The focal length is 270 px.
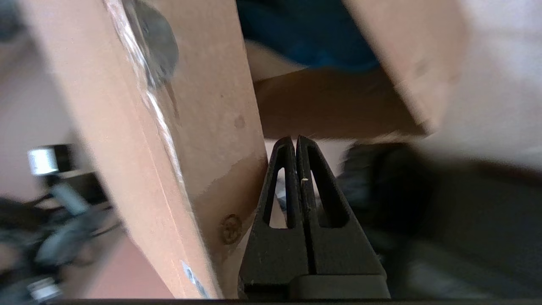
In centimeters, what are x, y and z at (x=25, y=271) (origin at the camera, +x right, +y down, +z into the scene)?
(-35.1, 16.8, 38.4)

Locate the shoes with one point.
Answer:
(305,38)

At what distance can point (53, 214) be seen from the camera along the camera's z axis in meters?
0.36

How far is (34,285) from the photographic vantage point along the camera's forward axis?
0.39 meters

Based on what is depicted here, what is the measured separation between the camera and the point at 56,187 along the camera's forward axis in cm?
35.9

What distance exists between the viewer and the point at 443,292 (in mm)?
290

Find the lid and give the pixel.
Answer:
[203, 106]

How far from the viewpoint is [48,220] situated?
364 mm

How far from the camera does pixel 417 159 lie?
0.42 meters

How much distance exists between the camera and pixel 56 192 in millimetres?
357

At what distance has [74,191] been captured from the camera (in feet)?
1.18

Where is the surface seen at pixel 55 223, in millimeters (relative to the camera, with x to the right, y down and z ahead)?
(-295, 95, 365)
